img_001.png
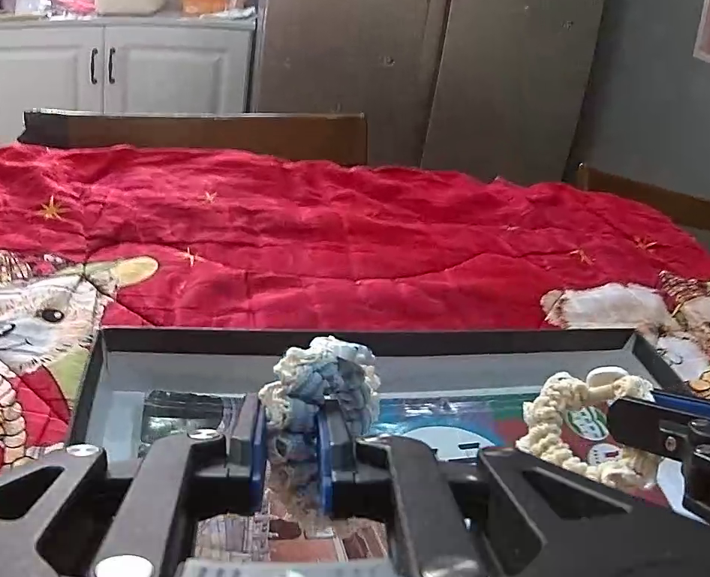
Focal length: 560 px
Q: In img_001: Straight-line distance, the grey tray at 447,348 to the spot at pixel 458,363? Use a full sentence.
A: distance from the grey tray at 447,348 to the spot at pixel 458,363 is roughly 0.012 meters
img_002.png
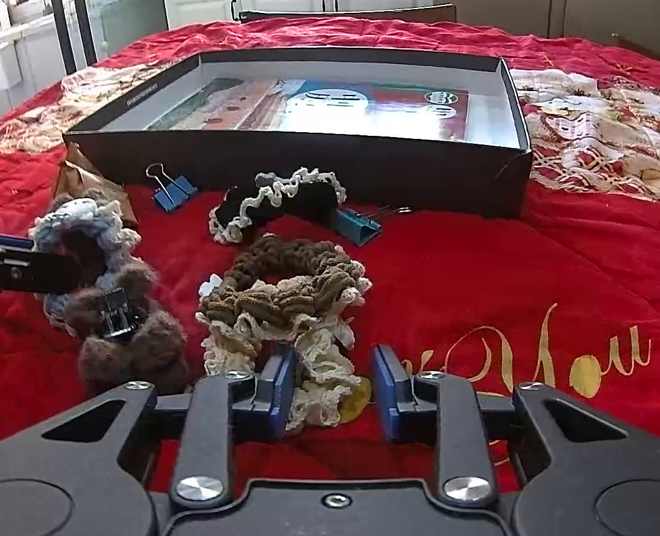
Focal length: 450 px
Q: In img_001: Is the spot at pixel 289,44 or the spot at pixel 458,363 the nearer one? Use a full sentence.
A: When the spot at pixel 289,44 and the spot at pixel 458,363 are compared by distance to the camera, the closer is the spot at pixel 458,363.
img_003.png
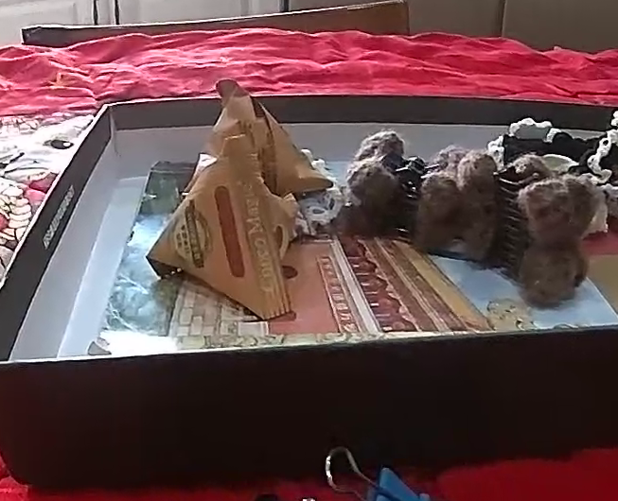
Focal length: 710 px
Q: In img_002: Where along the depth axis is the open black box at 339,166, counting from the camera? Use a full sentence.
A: The camera sees the open black box at 339,166 at a depth of 0.248 meters.
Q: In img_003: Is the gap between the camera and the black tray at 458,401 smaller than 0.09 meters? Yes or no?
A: no
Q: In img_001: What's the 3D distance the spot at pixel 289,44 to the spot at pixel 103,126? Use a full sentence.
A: The segment joining the spot at pixel 289,44 and the spot at pixel 103,126 has a length of 0.739 meters.
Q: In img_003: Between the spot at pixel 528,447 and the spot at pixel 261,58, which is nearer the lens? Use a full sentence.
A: Of the spot at pixel 261,58 and the spot at pixel 528,447, the one in front from the camera's view is the spot at pixel 528,447.
